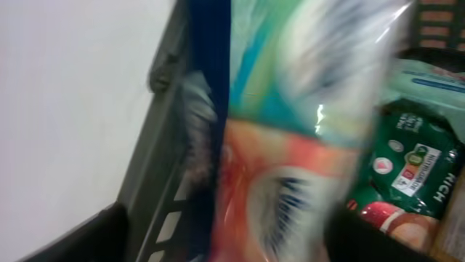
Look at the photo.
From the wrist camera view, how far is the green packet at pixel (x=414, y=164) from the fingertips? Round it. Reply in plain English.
The green packet at pixel (x=414, y=164) lies roughly 7 in from the fingertips.
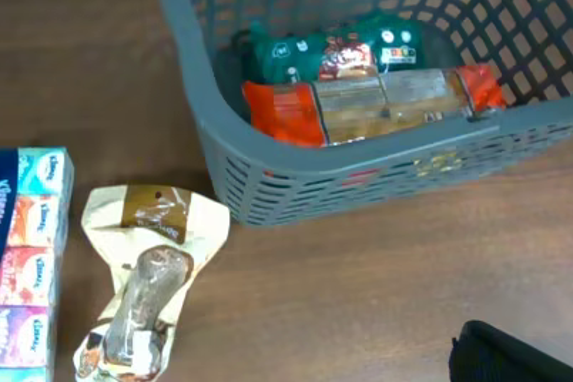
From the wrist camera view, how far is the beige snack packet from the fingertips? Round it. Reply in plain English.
The beige snack packet lies roughly 14 in from the fingertips.
